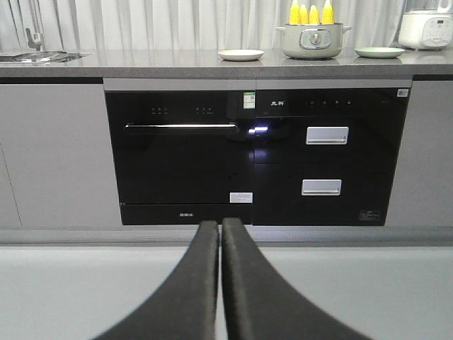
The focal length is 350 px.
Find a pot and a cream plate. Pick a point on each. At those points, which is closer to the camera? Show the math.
Pot: at (313, 42), depth: about 135.4 cm
Cream plate: at (241, 54), depth: about 152.3 cm
Comparison: 135.4 < 152.3
Closer to the camera: pot
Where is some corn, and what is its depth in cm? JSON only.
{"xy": [311, 13], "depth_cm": 151.6}
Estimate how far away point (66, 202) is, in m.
1.545
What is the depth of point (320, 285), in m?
1.374
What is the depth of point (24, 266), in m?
1.499
